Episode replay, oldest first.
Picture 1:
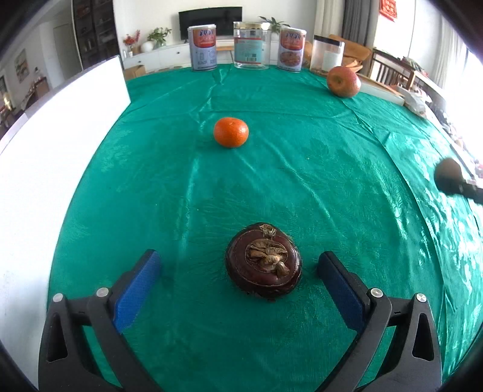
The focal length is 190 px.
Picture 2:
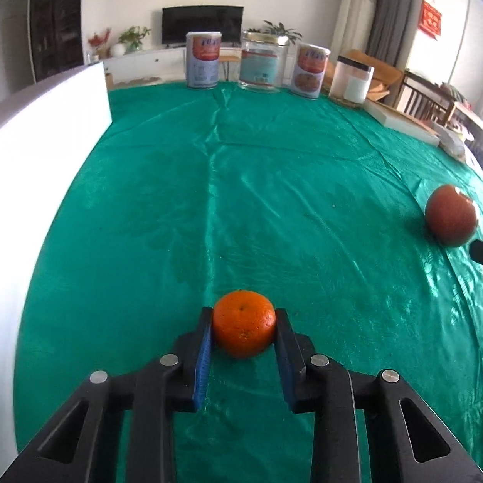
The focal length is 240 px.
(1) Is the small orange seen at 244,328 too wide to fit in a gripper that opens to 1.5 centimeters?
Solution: yes
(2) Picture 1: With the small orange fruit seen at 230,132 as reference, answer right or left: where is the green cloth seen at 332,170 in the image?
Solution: right
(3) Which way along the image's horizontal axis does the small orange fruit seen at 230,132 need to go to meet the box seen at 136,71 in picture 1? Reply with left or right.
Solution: left
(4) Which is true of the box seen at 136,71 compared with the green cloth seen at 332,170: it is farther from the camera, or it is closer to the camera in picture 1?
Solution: farther
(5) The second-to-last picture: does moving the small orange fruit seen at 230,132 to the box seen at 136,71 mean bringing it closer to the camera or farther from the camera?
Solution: farther
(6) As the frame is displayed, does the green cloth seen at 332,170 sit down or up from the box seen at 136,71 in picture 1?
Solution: down
